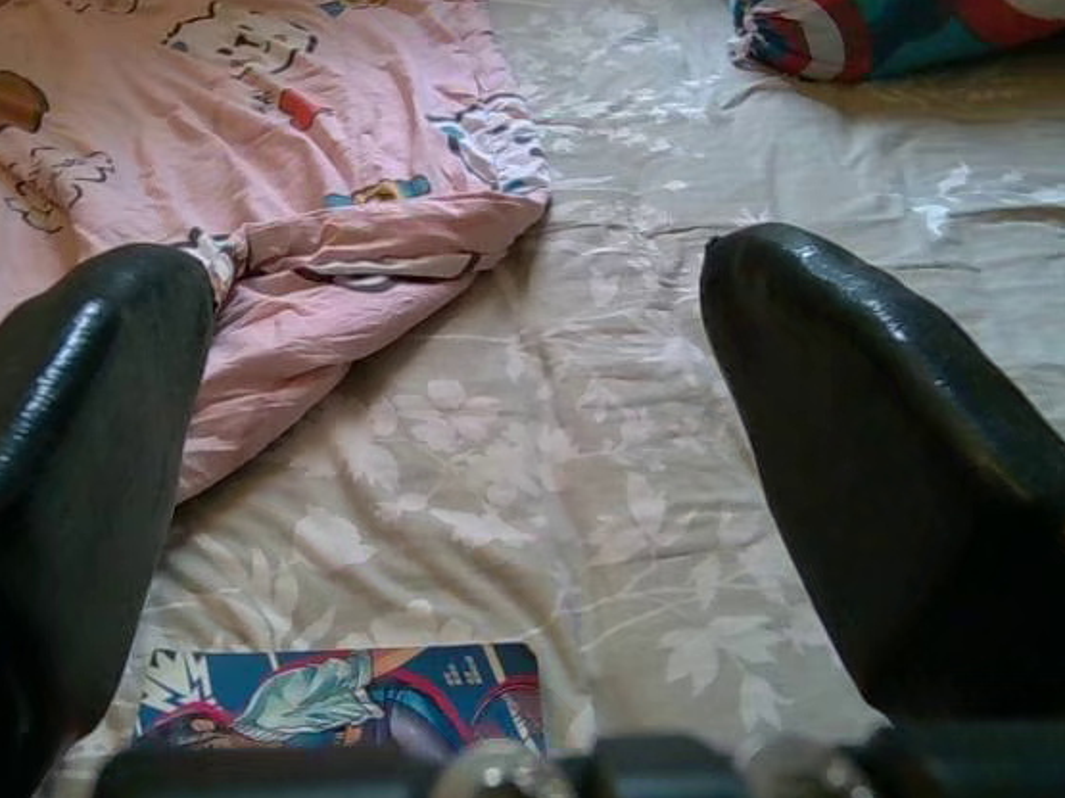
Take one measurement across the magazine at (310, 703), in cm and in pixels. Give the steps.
Actual size ≈ 15.2 cm
Endpoints: (138, 707), (541, 698)
Size in pixels = √((541 - 138)² + (707 - 698)²) = 403 px
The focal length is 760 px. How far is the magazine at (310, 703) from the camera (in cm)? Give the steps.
Distance from the camera = focal length × actual size / size in pixels = 760 × 15.2 / 403 = 28.7 cm
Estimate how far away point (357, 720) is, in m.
0.28
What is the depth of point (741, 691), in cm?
31.0
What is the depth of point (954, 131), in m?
0.63
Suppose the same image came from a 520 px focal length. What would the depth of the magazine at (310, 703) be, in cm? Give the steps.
Distance from the camera = focal length × actual size / size in pixels = 520 × 15.2 / 403 = 19.6 cm
